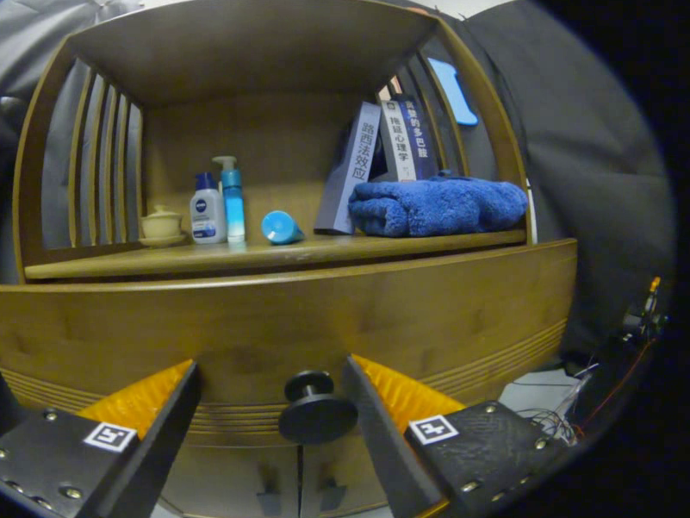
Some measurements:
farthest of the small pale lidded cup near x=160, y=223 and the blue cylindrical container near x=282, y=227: The small pale lidded cup
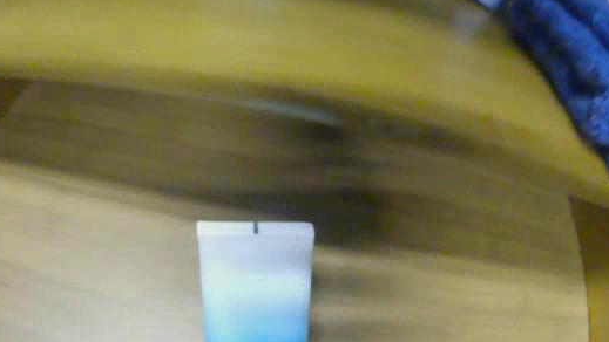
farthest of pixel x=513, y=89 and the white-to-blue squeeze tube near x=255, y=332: Pixel x=513, y=89
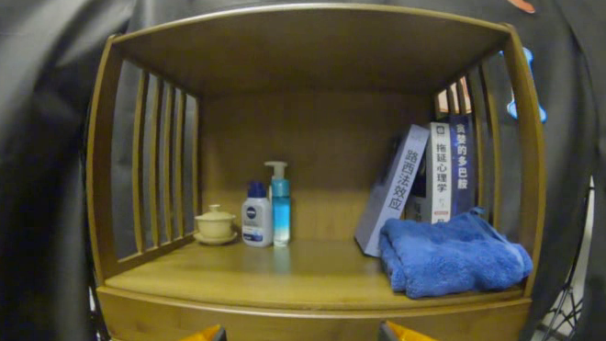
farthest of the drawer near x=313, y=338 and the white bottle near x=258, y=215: The white bottle
